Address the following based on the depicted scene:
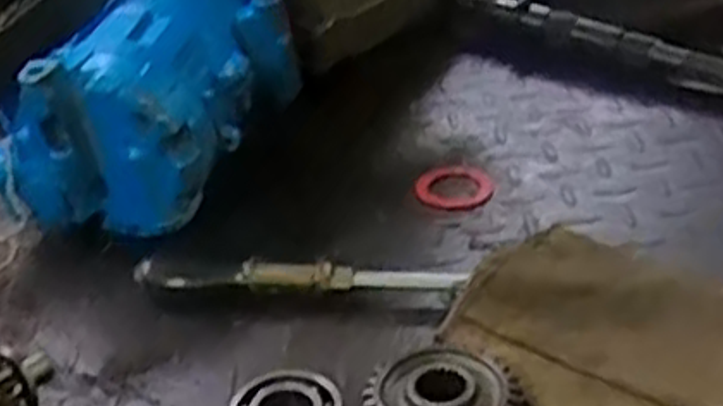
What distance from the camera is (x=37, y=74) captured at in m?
0.527

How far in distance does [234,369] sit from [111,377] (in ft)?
0.201

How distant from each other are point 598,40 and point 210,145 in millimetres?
321

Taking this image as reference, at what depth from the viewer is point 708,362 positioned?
0.474 meters

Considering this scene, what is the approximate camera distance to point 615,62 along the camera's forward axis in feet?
2.465

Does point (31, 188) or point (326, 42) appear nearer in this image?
point (31, 188)

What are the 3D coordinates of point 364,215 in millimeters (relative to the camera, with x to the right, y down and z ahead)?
(1, 8, 605)

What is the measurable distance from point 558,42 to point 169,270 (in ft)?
1.207

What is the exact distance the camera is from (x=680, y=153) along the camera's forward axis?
0.649 meters

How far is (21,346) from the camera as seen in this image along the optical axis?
52.3 cm

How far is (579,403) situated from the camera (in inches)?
17.94

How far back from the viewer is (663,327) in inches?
19.55

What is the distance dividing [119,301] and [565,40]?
1.293 feet

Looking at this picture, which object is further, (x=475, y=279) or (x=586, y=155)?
(x=586, y=155)

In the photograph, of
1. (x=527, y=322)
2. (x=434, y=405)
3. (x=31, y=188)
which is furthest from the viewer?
(x=31, y=188)

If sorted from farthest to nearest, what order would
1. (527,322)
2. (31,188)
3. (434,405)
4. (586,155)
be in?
(586,155) → (31,188) → (527,322) → (434,405)

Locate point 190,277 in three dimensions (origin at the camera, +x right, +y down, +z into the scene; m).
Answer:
(-0.092, 0.040, 0.552)

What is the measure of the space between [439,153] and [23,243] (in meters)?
0.265

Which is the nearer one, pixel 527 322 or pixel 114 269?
pixel 527 322

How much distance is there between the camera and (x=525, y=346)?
1.628 ft

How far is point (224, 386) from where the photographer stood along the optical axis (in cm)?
48.9

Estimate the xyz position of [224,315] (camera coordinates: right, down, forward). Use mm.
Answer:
(-71, 58, 532)

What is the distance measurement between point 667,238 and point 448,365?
0.578 ft
